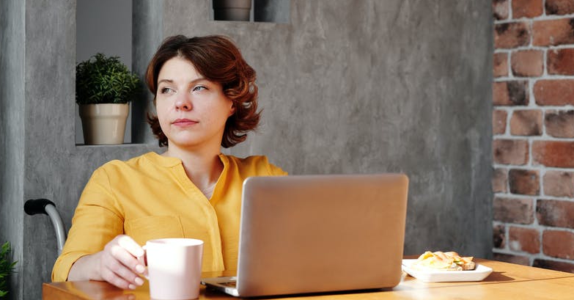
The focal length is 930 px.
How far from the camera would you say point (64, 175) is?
271 centimetres

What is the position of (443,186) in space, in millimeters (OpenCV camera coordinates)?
(613, 143, 3695)

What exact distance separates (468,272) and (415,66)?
1.88m

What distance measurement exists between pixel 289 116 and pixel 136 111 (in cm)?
56

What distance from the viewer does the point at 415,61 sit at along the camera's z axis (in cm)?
359

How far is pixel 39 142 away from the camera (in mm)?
2666

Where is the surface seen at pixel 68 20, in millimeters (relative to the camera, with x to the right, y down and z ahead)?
(-650, -386, 2720)

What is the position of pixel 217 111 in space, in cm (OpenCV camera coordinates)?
(-16, -9, 218)

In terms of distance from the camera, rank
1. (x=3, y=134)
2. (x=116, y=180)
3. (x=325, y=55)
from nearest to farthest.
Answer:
(x=116, y=180)
(x=3, y=134)
(x=325, y=55)

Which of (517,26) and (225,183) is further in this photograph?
(517,26)

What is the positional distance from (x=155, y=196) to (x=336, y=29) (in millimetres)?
1460

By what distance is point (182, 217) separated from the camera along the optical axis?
2.09 m

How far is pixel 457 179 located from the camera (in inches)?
147

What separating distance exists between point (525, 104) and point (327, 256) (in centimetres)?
230

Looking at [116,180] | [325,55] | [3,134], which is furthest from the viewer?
[325,55]

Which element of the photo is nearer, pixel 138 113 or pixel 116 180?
pixel 116 180

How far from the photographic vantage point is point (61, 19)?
2706 mm

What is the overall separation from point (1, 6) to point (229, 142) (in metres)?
0.94

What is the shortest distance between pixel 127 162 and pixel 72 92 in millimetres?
638

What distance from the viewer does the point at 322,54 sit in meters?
3.32

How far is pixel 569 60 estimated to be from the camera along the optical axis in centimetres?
350

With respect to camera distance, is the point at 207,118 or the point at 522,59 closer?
the point at 207,118

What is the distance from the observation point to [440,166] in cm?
368
